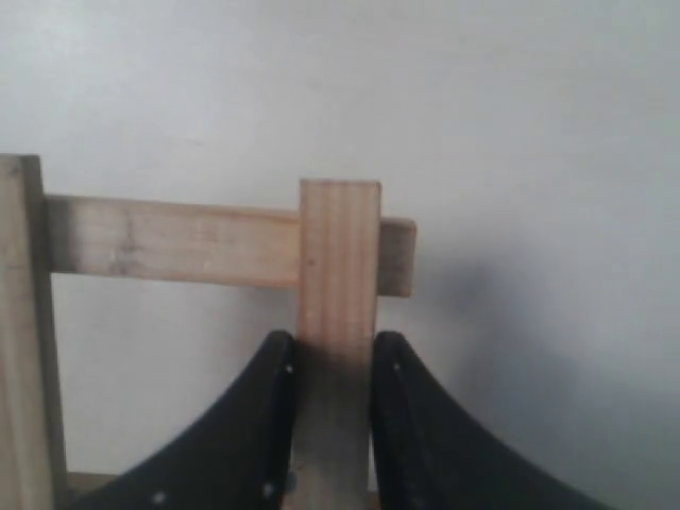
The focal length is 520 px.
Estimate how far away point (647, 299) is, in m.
0.16
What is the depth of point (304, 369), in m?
0.10
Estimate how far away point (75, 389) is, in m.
0.19
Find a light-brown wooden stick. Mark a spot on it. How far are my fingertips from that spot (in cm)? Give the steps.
Where the fingertips would meet: at (336, 372), depth ≈ 12.0 cm
Light-brown wooden stick: at (338, 211), depth ≈ 9.9 cm
Forward = object depth − fingertip depth = 9.9 − 12.0 = -2.1 cm
Right of the fingertips ≈ 0.1 cm
Down from the fingertips ≈ -3.6 cm
Straight-line distance = √(forward² + right² + down²) = √((-2.1)² + 0.1² + (-3.6)²) = 4.2 cm
